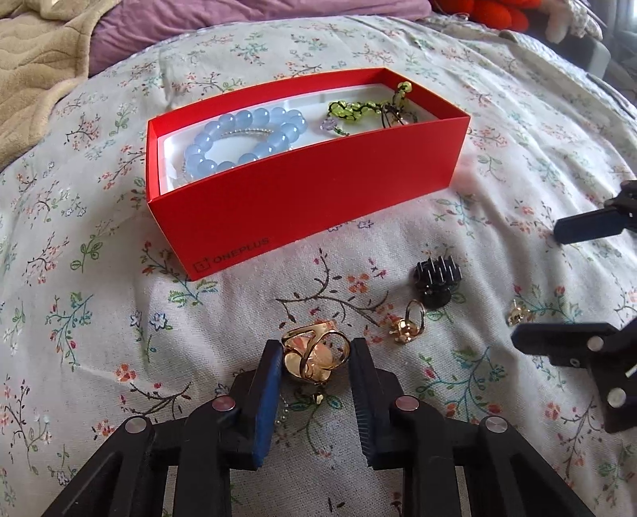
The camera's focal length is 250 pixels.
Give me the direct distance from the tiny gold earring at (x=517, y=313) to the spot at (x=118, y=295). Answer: 0.221 m.
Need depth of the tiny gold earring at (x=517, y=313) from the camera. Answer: 0.132 m.
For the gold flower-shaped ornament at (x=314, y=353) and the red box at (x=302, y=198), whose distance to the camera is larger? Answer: The red box.
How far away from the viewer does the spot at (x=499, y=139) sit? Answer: 0.218 m.
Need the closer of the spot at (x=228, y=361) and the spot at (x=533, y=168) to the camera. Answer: The spot at (x=228, y=361).
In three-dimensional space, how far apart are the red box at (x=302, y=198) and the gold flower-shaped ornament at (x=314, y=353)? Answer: 0.072 m.
